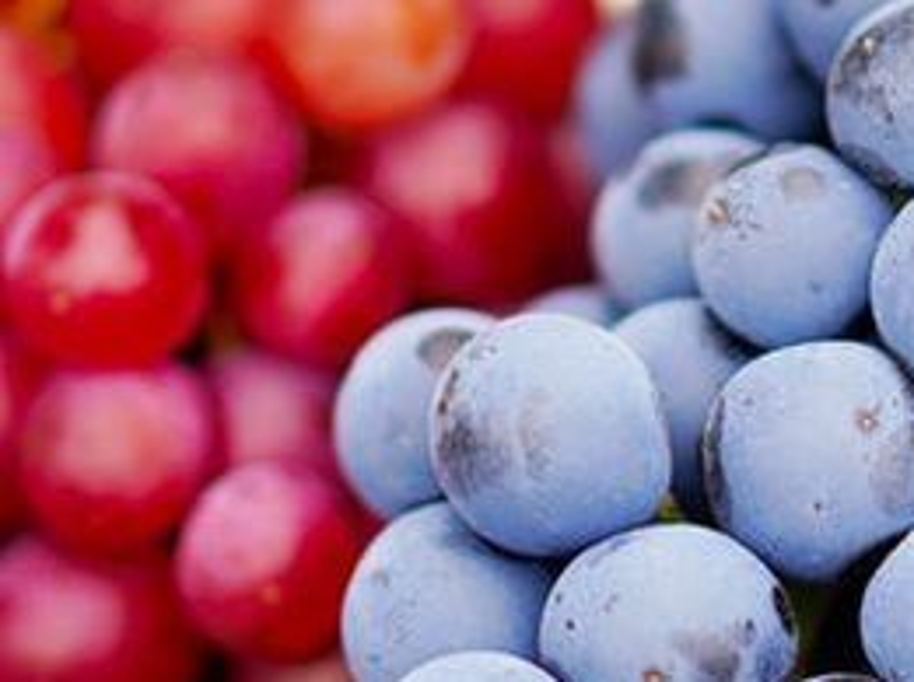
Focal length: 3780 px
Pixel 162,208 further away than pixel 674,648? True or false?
True.
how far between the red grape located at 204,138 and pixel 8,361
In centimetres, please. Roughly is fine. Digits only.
2
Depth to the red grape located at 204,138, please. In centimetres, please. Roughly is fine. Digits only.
28
